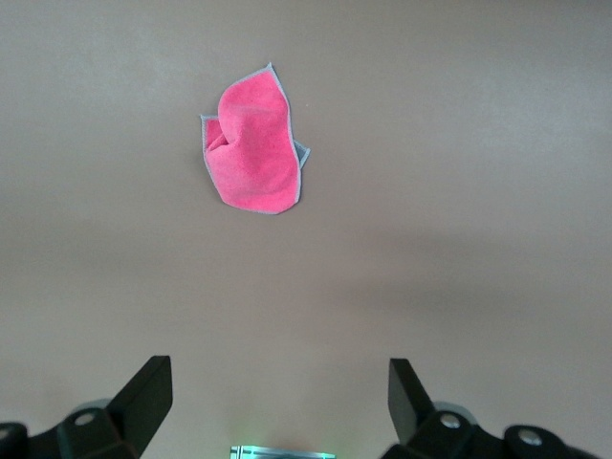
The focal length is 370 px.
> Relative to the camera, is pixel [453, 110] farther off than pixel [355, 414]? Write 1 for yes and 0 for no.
0
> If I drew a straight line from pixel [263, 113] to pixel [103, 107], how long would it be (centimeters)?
23.2
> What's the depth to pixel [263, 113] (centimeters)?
52.4
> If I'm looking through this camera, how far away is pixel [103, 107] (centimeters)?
53.0
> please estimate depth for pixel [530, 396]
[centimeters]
65.7
